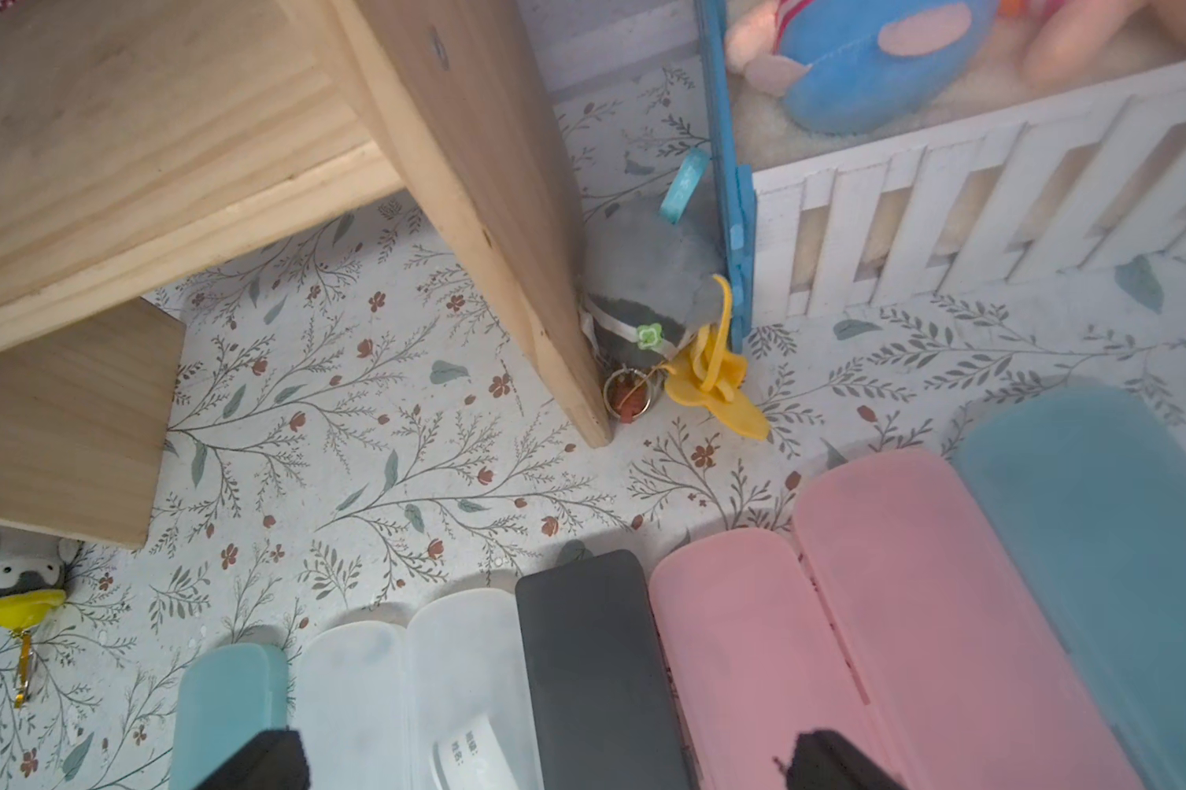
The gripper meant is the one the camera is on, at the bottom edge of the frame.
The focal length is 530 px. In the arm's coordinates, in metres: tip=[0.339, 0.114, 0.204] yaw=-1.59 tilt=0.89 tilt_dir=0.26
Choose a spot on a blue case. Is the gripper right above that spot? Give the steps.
Blue case: at (1133, 598)
Going straight down, the gripper lands at: (671, 720)
Error right in the image ≈ 0.192 m
Error up in the image ≈ 0.048 m
Image right, in the arm's axes = (cos(yaw), sin(yaw)) = (cos(-1.59), sin(-1.59)) = (-0.019, -1.000)
Image up, in the arm's axes = (-sin(yaw), cos(yaw)) = (1.000, -0.019)
Move = error right · image right + error up · image up = 0.192 · (-0.019, -1.000) + 0.048 · (1.000, -0.019) = (0.044, -0.193) m
Goal = tip + move = (0.339, 0.114) + (0.044, -0.193) = (0.383, -0.079) m
Length of the move = √(0.044² + (-0.193)²) = 0.198 m
Lined up (within 0.02 m)? 0.198 ≥ 0.02, so no
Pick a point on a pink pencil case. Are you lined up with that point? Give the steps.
Pink pencil case: at (887, 637)
Going straight down, the gripper lands at: (671, 720)
Error right in the image ≈ 0.099 m
Error up in the image ≈ 0.035 m
Image right, in the arm's axes = (cos(yaw), sin(yaw)) = (cos(-1.59), sin(-1.59)) = (-0.019, -1.000)
Image up, in the arm's axes = (-sin(yaw), cos(yaw)) = (1.000, -0.019)
Move = error right · image right + error up · image up = 0.099 · (-0.019, -1.000) + 0.035 · (1.000, -0.019) = (0.033, -0.100) m
Goal = tip + move = (0.339, 0.114) + (0.033, -0.100) = (0.372, 0.014) m
Length of the move = √(0.033² + (-0.100)²) = 0.105 m
Lined up (within 0.02 m)? 0.105 ≥ 0.02, so no
